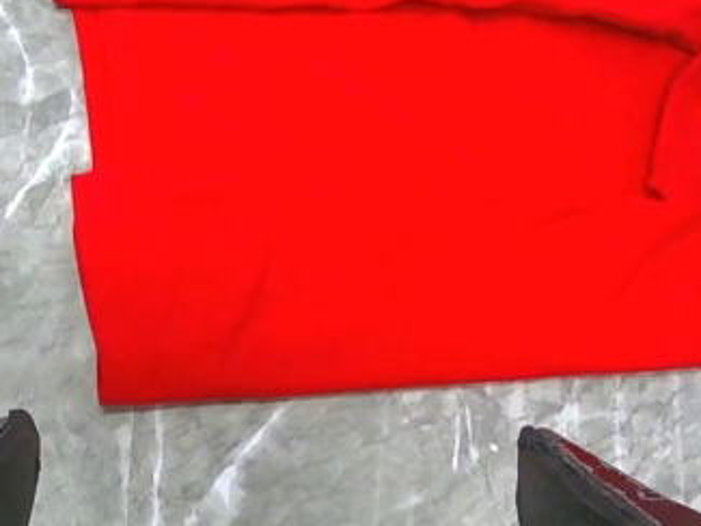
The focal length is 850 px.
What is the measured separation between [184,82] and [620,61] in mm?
252

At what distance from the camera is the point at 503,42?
0.466 metres

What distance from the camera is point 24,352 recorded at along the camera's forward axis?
31.3cm

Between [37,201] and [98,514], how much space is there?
0.129 meters

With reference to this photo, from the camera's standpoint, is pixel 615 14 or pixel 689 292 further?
pixel 615 14

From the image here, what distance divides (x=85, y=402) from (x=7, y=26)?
0.564 feet

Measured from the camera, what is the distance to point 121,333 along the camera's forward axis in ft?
1.064

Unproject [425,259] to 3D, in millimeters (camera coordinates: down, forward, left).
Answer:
(-1, 387, -34)

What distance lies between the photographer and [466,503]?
0.352 metres

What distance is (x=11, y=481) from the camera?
13.2 cm

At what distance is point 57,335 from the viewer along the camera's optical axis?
12.61 inches

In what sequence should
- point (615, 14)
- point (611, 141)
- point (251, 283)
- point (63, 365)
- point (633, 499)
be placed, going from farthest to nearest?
point (615, 14) > point (611, 141) > point (251, 283) > point (63, 365) > point (633, 499)

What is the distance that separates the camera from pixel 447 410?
1.204ft

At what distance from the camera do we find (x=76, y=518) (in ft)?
0.967

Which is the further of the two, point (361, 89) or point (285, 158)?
point (361, 89)

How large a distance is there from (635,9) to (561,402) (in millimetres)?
246

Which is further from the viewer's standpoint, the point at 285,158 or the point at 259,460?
the point at 285,158

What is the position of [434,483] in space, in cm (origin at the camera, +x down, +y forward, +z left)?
(9.3, 35.1, -3.5)

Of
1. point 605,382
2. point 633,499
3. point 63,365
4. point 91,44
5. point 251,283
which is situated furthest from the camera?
point 605,382

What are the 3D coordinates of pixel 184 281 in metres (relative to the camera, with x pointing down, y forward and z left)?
(0.008, 0.342, 0.068)

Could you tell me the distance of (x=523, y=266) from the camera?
40.4 cm

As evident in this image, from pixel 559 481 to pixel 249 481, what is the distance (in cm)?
21.7

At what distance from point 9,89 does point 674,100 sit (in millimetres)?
352
